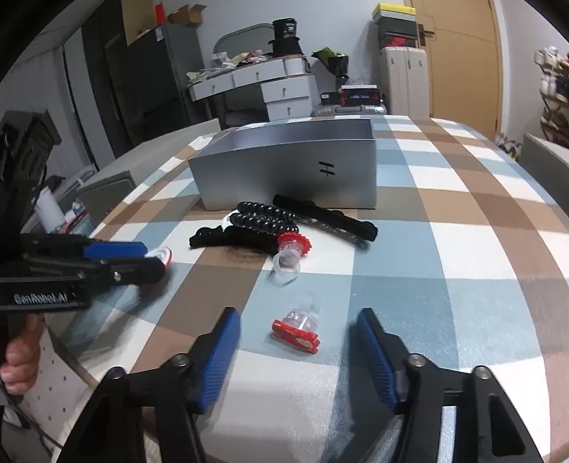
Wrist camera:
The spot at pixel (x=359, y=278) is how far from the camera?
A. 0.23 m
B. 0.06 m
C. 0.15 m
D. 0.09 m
C. 0.15 m
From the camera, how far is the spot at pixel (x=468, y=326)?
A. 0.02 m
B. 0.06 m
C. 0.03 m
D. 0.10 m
D. 0.10 m
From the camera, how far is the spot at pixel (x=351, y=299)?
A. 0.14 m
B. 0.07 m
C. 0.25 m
A. 0.14 m
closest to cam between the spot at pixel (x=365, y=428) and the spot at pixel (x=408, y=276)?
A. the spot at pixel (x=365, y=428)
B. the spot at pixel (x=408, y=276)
A. the spot at pixel (x=365, y=428)
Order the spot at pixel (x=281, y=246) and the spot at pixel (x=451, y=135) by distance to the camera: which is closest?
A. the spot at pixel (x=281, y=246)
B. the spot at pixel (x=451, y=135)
A. the spot at pixel (x=281, y=246)
